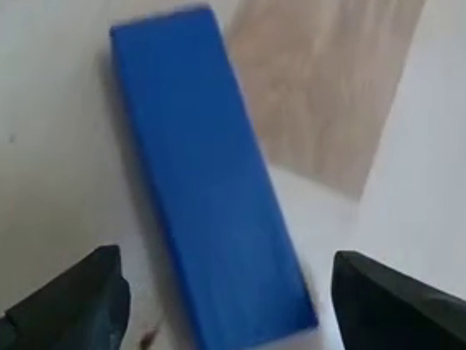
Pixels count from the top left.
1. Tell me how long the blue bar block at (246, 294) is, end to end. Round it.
It comes to about 7 centimeters.
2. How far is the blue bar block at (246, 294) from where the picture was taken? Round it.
11 centimeters.
